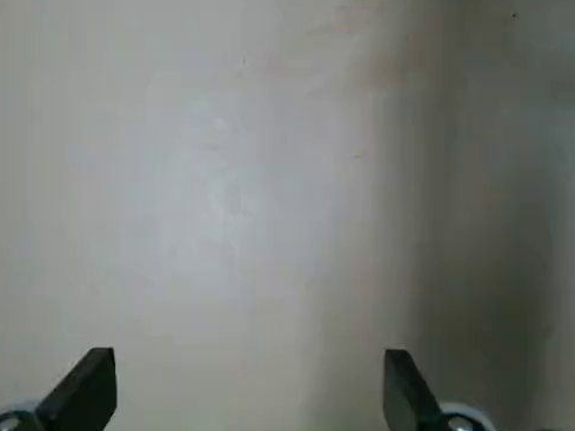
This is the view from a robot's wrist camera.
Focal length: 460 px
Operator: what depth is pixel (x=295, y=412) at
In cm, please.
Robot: Its depth is about 65.6 cm.
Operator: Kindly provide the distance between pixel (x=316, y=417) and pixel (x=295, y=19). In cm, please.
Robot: 53.2 cm
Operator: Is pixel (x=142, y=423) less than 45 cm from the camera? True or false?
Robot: False
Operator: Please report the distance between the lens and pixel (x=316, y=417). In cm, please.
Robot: Roughly 65.6 cm from the viewpoint.
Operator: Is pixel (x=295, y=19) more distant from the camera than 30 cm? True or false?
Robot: True
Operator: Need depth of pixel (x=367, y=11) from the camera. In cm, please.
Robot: Depth: 50.0 cm.
